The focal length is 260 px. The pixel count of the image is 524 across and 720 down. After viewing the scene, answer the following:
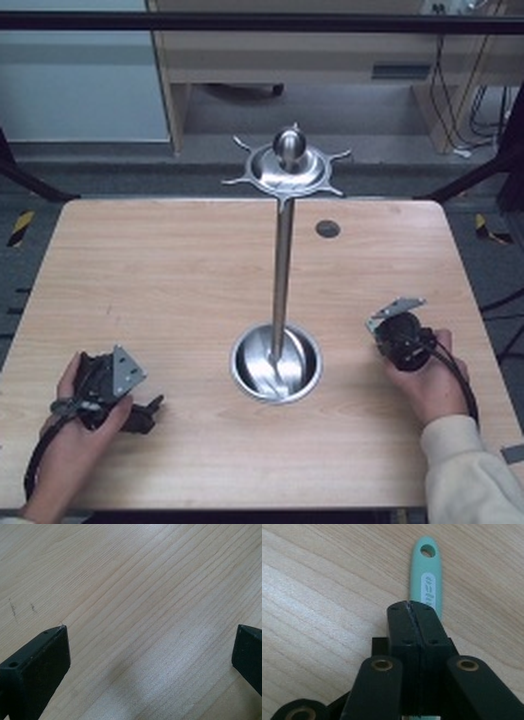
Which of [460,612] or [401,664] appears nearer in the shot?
[401,664]

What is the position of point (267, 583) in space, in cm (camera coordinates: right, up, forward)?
(-5.5, 1.7, 11.2)

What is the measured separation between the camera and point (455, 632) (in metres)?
0.125

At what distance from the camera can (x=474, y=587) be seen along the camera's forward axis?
0.435ft

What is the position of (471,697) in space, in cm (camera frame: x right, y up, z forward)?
(1.7, -1.7, 5.9)

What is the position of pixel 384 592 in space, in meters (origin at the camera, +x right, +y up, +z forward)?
(-0.004, 0.014, 0.122)

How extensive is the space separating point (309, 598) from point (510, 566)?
106mm

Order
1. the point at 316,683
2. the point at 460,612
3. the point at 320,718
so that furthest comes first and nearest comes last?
the point at 460,612 > the point at 316,683 > the point at 320,718

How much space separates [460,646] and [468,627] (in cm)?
1.1

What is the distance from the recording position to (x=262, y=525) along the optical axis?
11.7cm

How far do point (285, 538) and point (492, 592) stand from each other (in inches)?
4.14

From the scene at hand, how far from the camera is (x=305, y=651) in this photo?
108 millimetres

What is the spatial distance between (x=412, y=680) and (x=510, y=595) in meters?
0.086

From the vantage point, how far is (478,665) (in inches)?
2.81

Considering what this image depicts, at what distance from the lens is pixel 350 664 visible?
11.1 cm

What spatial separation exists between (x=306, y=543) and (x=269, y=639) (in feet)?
0.155

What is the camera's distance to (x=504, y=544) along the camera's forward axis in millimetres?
143

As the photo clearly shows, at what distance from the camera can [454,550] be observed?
5.32 inches

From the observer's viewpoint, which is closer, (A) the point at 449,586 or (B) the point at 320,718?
(B) the point at 320,718

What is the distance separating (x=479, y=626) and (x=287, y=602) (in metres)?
0.090

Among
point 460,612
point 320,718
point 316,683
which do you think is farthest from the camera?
point 460,612

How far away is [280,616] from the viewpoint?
110 mm

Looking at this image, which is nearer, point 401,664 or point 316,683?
point 401,664
